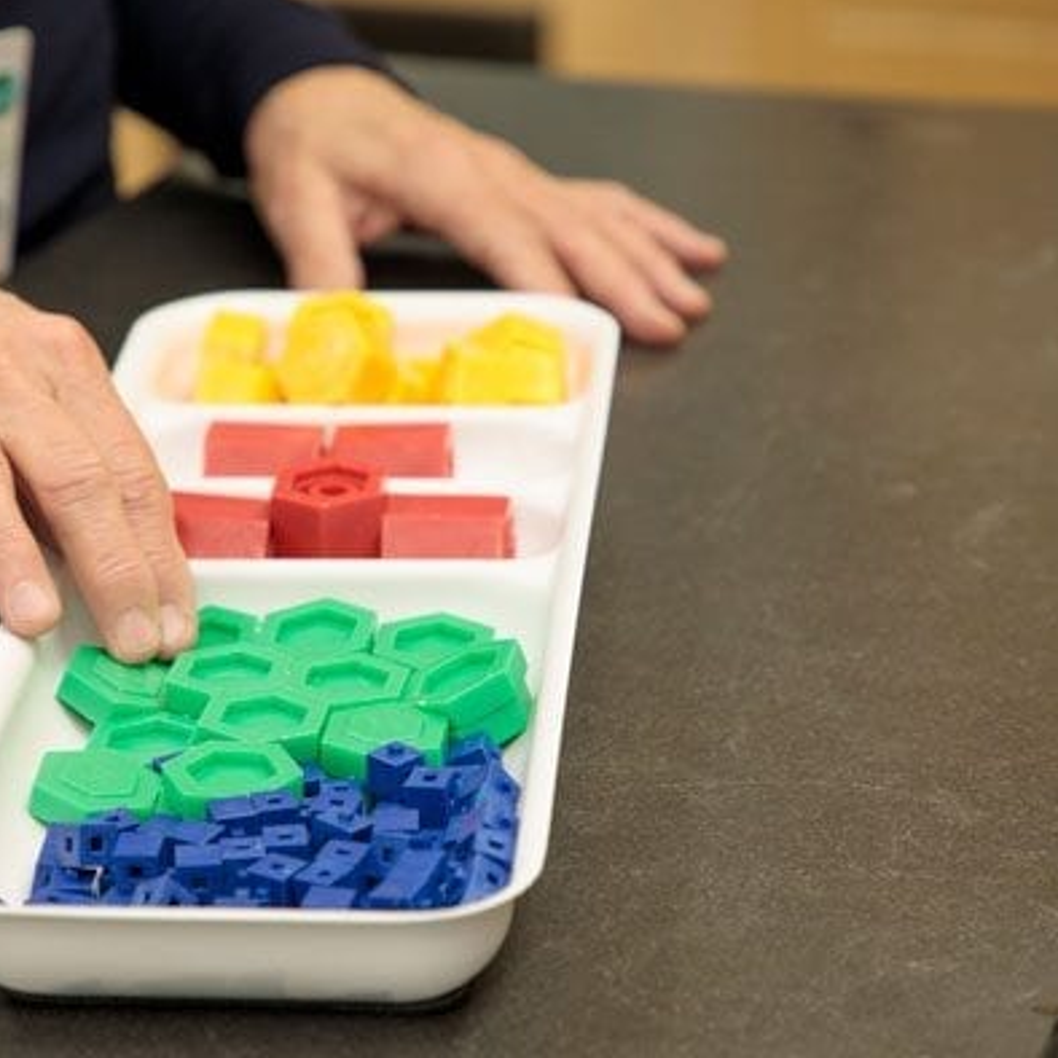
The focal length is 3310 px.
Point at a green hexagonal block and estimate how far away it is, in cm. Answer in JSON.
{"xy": [226, 774], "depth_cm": 79.8}
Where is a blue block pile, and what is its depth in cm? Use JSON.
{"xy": [304, 844], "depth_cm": 76.9}
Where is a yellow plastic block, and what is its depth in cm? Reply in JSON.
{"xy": [506, 363], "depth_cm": 100.4}
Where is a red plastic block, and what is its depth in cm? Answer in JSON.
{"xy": [259, 447], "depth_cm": 96.3}
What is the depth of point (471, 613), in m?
0.879
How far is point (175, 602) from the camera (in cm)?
86.9
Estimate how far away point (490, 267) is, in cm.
113.3
